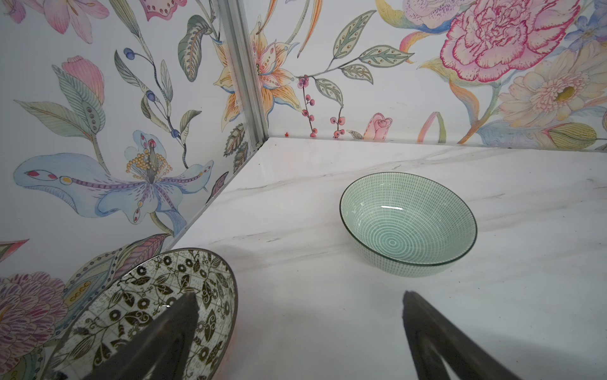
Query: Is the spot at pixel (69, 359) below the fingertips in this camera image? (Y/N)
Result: Y
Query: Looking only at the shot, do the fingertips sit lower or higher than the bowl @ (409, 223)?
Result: Lower
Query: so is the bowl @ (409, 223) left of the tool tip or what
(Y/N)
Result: N
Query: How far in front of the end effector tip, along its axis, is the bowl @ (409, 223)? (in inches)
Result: Approximately 5.0 inches
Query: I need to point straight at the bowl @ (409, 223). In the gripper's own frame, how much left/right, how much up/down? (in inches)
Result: 4.8 inches to the right, 2.0 inches down
